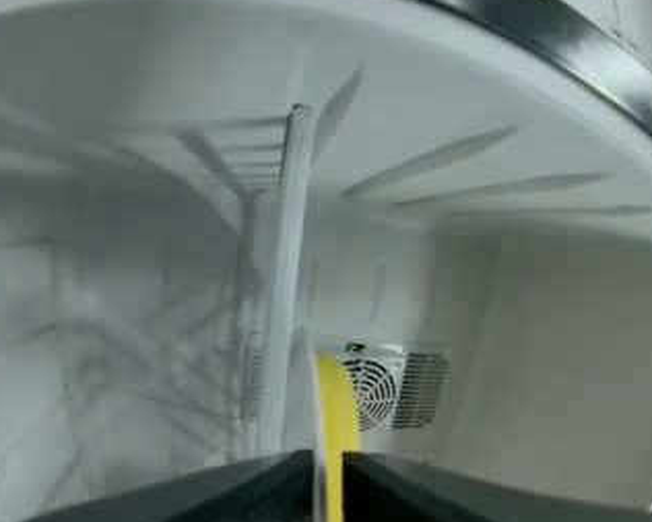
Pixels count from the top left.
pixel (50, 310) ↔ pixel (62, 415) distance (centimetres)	8.8
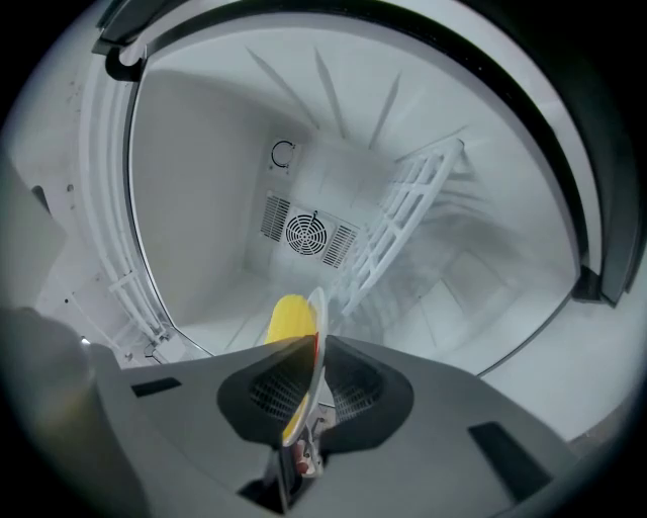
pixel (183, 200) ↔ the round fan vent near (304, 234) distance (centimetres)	20.2
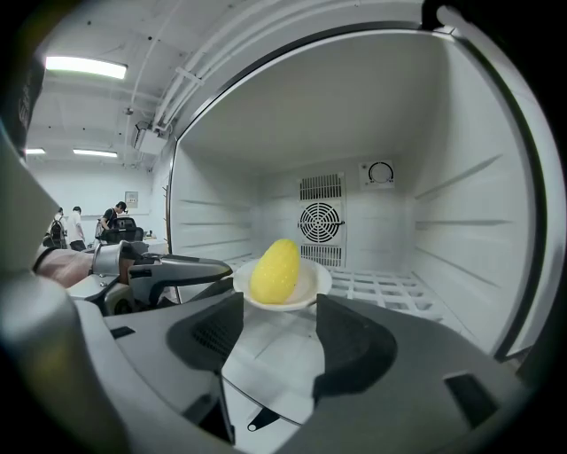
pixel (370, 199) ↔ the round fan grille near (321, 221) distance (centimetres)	10.4
